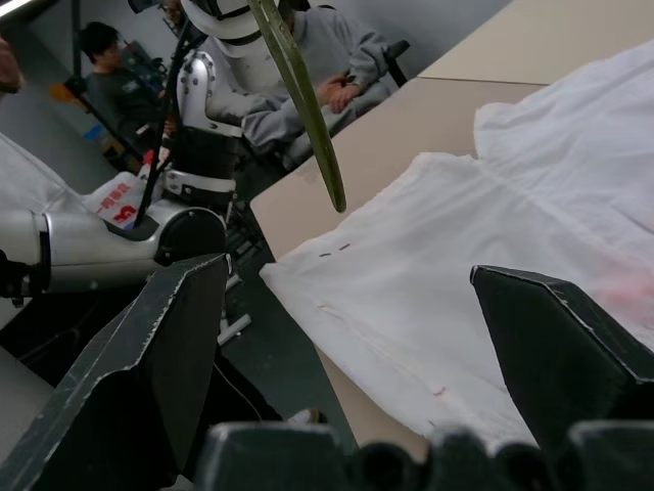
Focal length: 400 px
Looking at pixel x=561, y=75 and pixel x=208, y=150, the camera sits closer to pixel x=208, y=150.
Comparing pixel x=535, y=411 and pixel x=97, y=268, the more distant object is pixel x=97, y=268.
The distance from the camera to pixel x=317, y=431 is 50 mm.
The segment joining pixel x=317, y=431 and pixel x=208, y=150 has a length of 349 mm.
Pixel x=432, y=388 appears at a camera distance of 260 mm.
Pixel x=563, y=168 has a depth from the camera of 335 mm.
